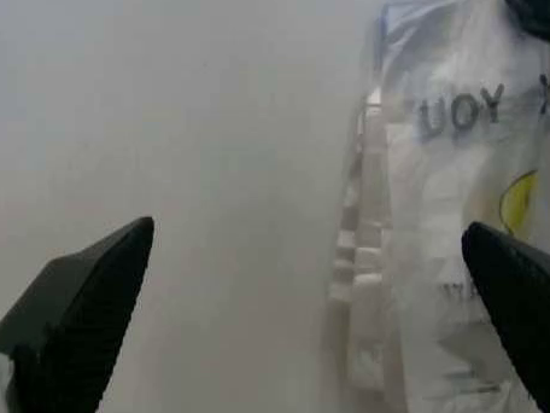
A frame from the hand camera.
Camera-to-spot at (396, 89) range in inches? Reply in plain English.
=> The spot at (396, 89) sits about 16.5 inches away.
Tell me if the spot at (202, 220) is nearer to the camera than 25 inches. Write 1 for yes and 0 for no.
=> 1
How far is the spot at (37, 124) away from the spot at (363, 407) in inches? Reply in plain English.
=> 18.4 inches
